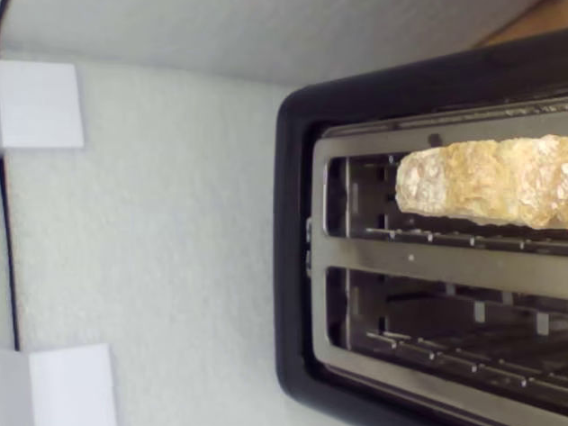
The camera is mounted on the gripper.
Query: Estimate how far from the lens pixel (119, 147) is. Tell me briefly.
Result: The camera is separated from pixel (119, 147) by 56.0 centimetres.
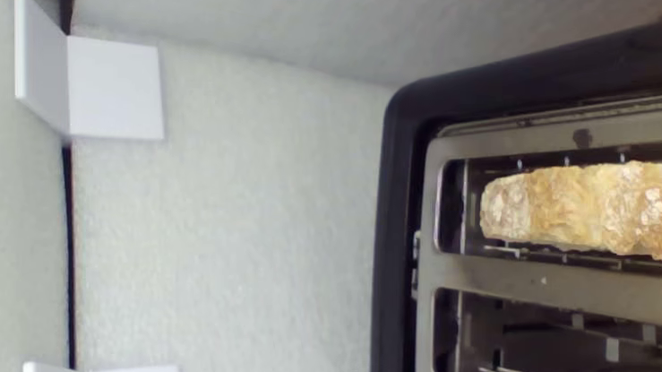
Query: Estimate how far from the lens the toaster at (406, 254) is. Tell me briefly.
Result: The camera is separated from the toaster at (406, 254) by 42.1 centimetres.
